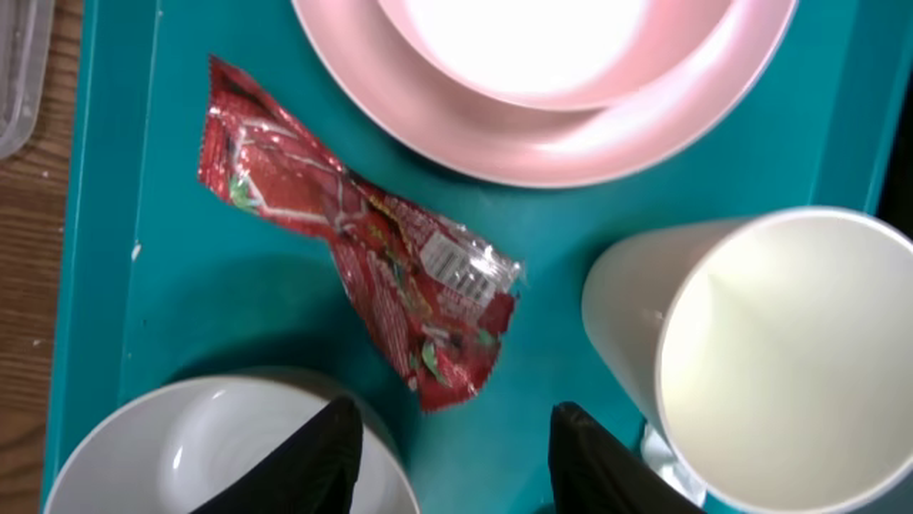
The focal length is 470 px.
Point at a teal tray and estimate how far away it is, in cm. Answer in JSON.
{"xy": [226, 301], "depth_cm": 18.4}
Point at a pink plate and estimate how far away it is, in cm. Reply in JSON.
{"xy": [511, 144], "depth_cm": 17.3}
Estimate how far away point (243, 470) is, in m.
0.19
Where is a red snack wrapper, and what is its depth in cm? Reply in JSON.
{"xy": [430, 279], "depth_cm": 17.0}
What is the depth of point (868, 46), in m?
0.18
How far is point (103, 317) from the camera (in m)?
0.18
